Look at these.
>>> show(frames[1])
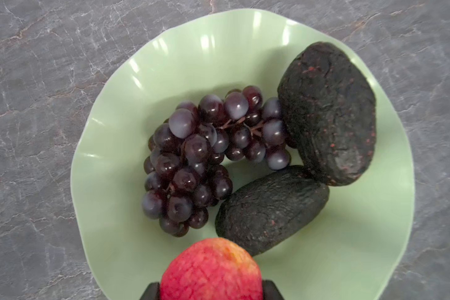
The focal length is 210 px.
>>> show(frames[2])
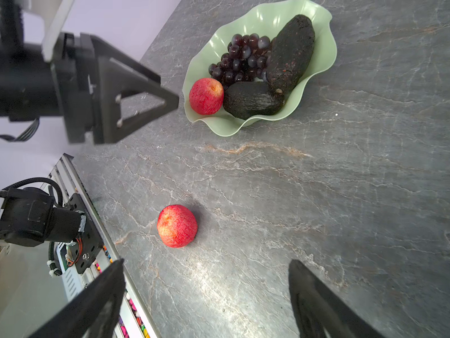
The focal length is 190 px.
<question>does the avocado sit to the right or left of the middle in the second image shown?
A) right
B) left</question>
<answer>A) right</answer>
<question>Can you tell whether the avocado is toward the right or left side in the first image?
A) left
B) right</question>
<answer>B) right</answer>
